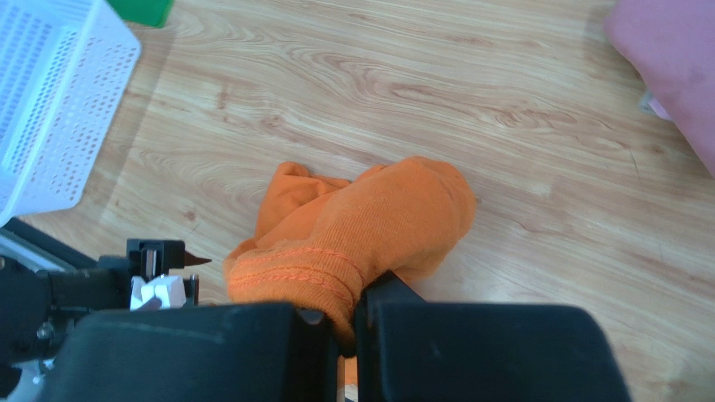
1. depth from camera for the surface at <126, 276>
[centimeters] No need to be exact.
27 centimeters
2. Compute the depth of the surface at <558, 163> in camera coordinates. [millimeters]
385 millimeters
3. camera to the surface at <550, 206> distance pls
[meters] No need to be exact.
0.38 meters
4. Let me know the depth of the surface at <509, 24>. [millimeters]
420 millimeters
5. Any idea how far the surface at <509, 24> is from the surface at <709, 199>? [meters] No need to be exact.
0.27 meters
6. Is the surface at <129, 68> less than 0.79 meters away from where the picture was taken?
yep
